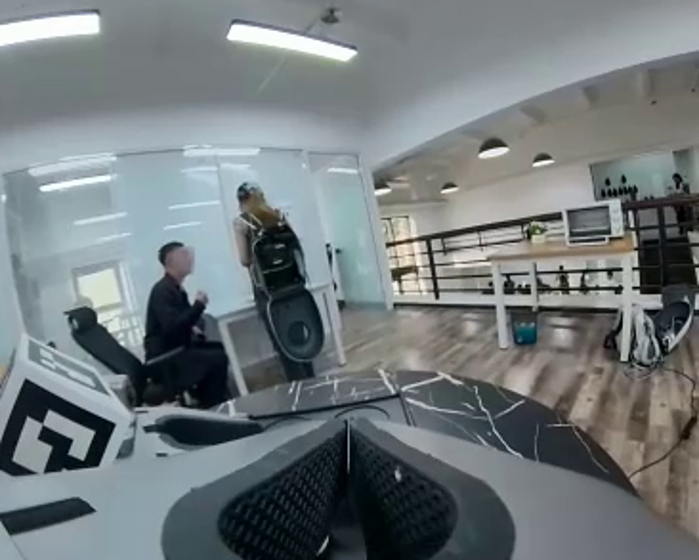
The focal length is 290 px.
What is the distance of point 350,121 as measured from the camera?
12.633 ft

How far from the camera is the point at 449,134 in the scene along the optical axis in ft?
10.26

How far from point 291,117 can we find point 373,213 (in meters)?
1.71

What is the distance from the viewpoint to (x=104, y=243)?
2222 mm

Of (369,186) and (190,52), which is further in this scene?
(369,186)

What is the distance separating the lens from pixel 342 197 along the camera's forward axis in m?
4.00

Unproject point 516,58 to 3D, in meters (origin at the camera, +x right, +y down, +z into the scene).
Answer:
(1.651, -2.198, 2.214)

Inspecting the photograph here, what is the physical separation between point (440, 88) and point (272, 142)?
2085 mm

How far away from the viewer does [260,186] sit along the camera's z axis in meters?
3.16

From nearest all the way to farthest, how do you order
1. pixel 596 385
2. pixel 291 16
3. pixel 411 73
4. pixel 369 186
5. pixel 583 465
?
pixel 583 465, pixel 596 385, pixel 291 16, pixel 411 73, pixel 369 186

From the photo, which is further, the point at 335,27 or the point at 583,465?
the point at 335,27

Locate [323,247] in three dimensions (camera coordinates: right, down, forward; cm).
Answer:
(-32.7, -41.4, 365.2)

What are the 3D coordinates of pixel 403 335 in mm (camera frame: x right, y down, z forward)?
(577, 587, 2999)

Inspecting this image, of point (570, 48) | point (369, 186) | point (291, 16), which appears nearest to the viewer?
point (570, 48)

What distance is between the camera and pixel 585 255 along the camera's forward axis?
5.018 ft

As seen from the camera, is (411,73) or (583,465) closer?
(583,465)

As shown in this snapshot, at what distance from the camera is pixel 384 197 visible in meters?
5.58

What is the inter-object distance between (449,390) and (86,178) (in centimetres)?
329.6

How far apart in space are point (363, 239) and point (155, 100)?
310.5 cm

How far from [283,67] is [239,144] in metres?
1.21

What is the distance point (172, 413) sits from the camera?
206 millimetres

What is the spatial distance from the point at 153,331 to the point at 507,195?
18.524 ft

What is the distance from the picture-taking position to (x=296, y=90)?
10.956ft
